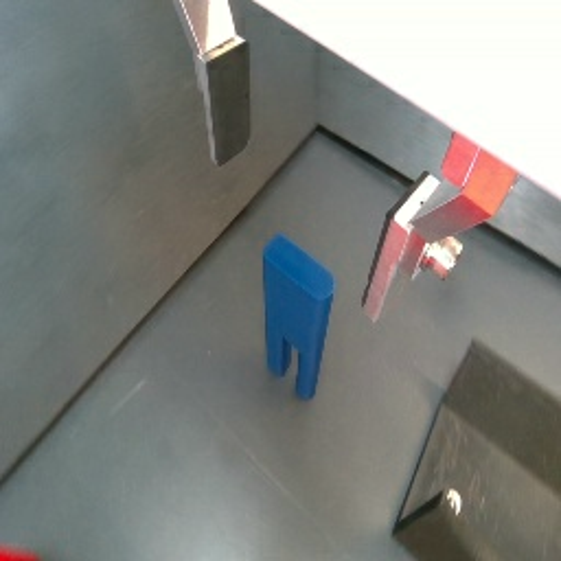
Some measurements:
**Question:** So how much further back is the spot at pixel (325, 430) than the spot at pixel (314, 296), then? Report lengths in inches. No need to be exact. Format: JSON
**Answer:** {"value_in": 3}

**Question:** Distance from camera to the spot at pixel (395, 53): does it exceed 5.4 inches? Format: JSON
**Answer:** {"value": false}

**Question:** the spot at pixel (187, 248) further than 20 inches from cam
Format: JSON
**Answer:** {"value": false}

